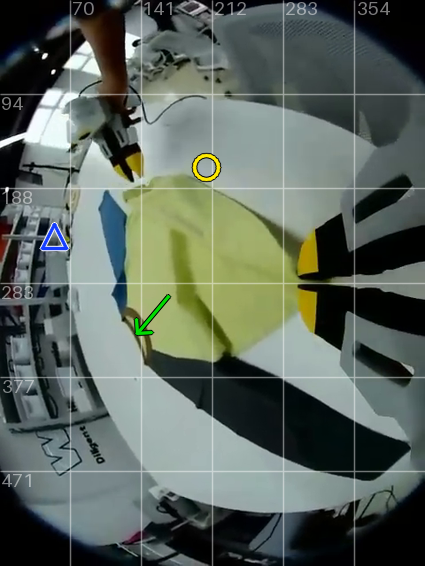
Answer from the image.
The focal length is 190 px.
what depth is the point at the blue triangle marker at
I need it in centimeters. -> 259.3 centimeters
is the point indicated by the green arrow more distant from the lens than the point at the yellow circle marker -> yes
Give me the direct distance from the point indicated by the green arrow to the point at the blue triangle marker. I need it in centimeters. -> 374.9 centimeters
